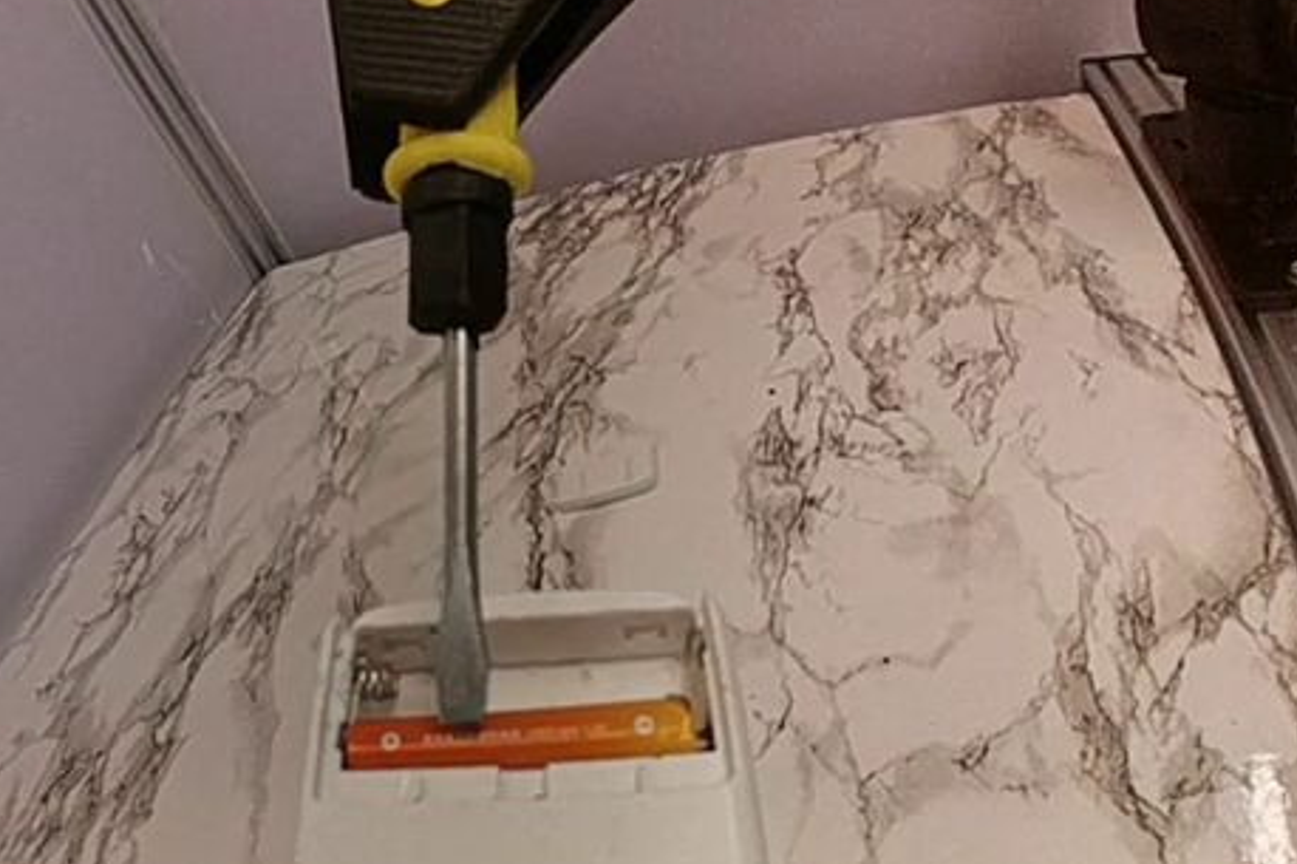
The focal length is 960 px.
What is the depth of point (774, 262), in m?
0.524
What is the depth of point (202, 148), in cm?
79.8
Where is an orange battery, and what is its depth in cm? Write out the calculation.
Location: (621, 726)
Endpoints: (345, 751), (699, 727)
Size in pixels = √((699 − 345)² + (751 − 727)²) = 355 px
Real size ≈ 4.2 cm
Depth = focal length × real size / size in pixels = 960 × 4.2 / 355 = 11.4 cm
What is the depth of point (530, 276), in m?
0.625
